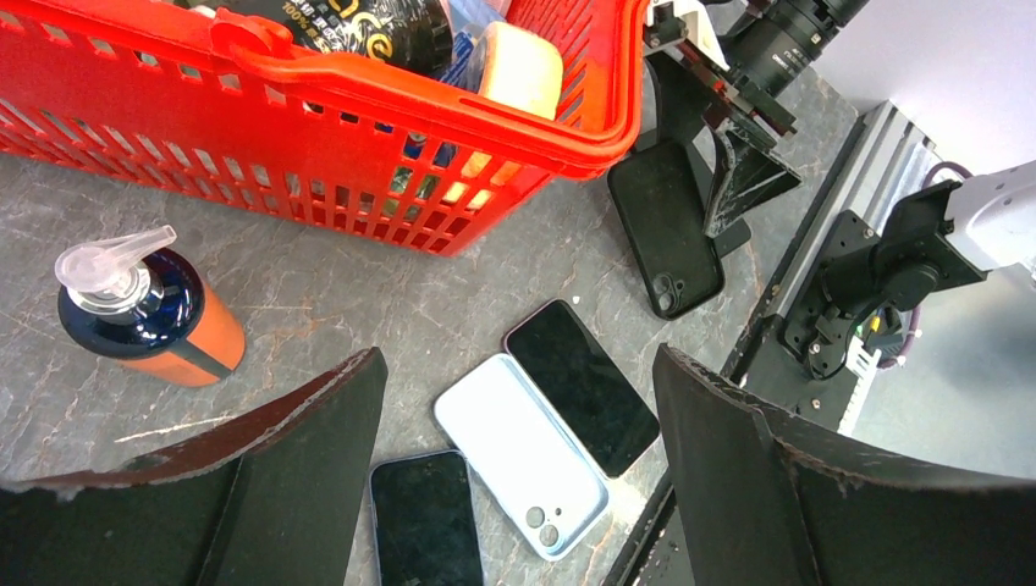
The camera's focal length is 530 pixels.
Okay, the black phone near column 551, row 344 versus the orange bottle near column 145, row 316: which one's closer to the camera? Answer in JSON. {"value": "orange bottle"}
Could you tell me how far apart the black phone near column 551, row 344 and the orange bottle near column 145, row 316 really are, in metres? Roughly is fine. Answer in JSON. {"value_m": 0.28}
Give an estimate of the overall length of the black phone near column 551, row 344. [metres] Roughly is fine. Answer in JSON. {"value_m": 0.15}
